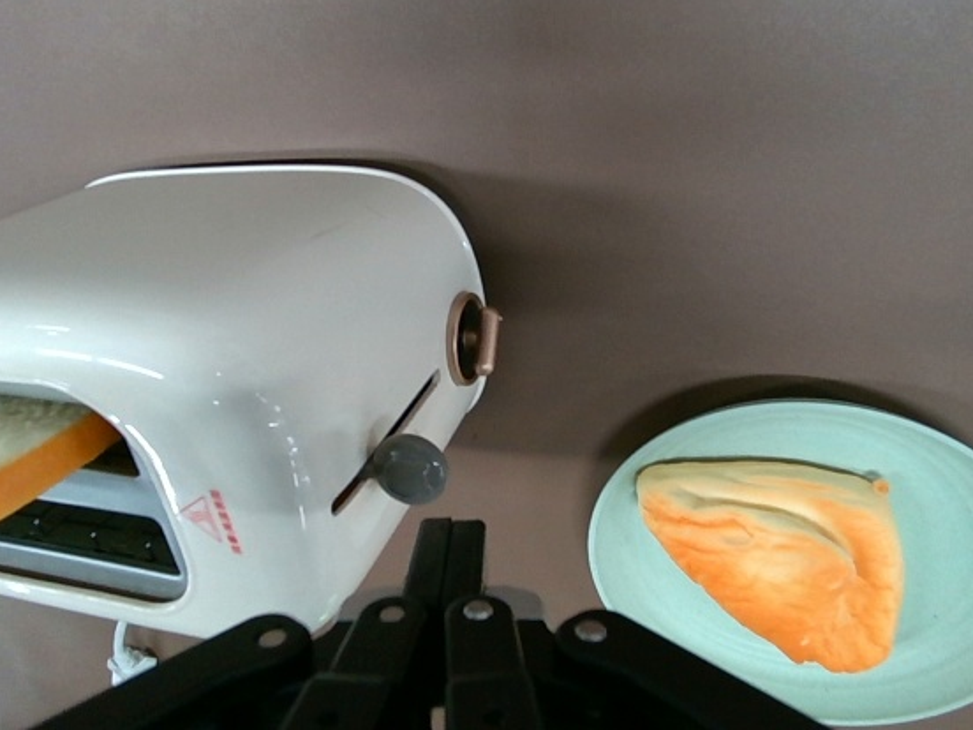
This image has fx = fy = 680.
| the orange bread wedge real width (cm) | 7.8 |
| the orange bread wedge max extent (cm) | 11.1 |
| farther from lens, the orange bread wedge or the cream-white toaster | orange bread wedge |
